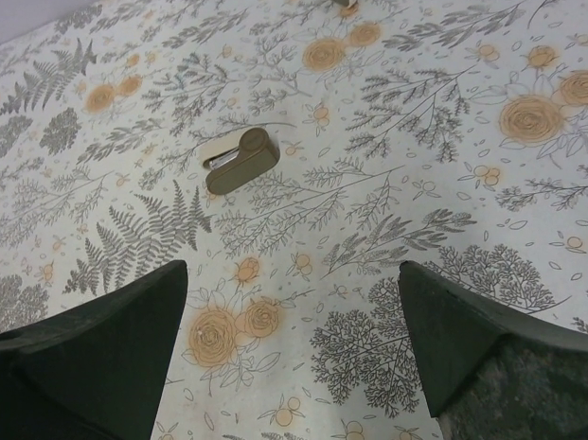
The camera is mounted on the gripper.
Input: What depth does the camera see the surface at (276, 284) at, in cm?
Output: ~27.6 cm
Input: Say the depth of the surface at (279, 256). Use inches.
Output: ~11.1 in
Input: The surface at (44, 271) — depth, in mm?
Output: ~353 mm
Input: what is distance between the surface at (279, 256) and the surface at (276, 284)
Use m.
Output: ~0.021 m
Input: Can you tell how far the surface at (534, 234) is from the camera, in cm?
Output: ~23.4 cm
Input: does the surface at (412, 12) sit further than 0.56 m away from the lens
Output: no
